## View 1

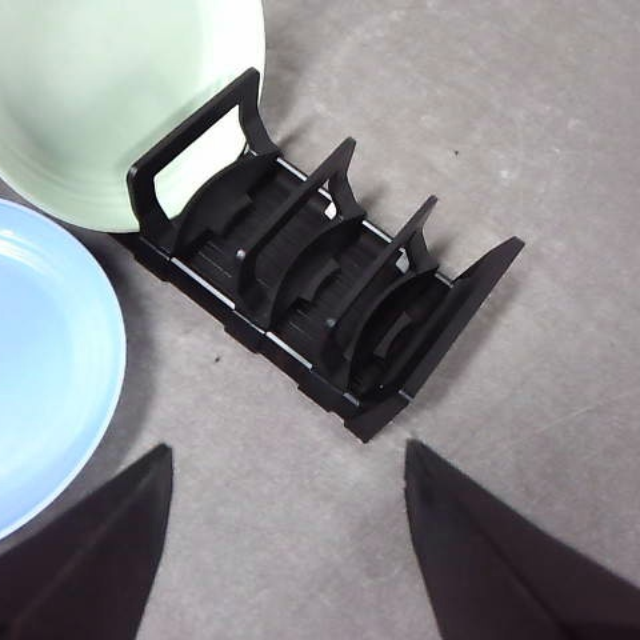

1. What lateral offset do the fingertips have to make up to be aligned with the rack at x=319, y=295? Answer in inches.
0.7 to the right
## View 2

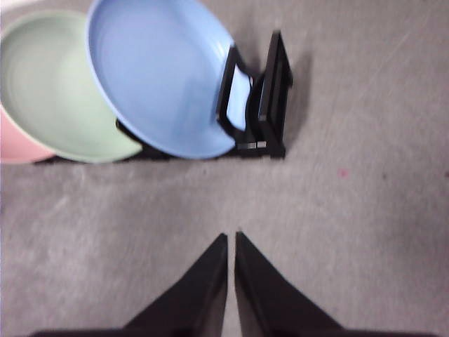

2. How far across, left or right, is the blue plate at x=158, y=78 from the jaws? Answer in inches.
3.1 to the left
